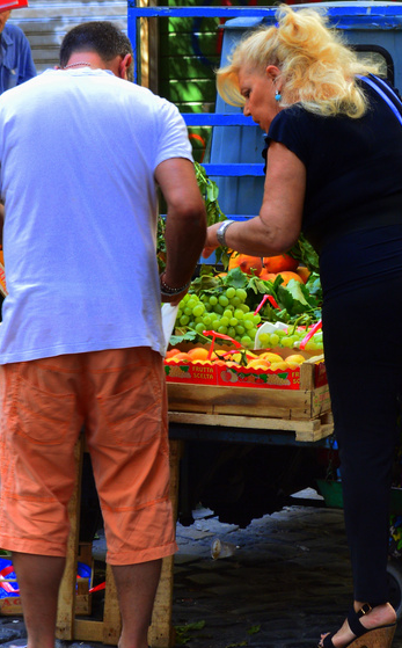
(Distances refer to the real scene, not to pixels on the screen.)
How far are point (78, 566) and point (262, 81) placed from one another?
75.4 inches

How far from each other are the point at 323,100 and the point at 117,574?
1470 mm

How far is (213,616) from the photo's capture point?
1013 centimetres

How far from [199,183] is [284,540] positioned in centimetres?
245

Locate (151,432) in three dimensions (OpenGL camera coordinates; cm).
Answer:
(-14, -31, -868)

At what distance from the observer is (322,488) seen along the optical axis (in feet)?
32.9

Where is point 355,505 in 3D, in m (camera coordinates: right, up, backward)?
(0.44, -0.52, -8.74)

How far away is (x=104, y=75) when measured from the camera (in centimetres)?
859

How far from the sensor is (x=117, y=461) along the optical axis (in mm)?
8662

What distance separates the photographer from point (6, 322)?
8.57 m

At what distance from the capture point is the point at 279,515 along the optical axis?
1333 cm

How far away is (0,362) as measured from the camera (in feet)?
28.1

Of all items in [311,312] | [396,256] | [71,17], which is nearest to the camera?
[396,256]

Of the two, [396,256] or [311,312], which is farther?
[311,312]

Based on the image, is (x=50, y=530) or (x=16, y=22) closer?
(x=50, y=530)

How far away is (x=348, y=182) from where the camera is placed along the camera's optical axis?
8478 millimetres

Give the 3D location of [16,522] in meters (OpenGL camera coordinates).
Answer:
(-0.51, -0.55, -8.55)

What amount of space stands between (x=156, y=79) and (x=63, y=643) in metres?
20.6

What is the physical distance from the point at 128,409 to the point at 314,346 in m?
1.12

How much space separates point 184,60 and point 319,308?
19.1 m

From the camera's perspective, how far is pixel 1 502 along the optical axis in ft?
28.6

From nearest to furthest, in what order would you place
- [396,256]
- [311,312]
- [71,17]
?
[396,256] < [311,312] < [71,17]

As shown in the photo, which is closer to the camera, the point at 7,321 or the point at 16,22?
the point at 7,321
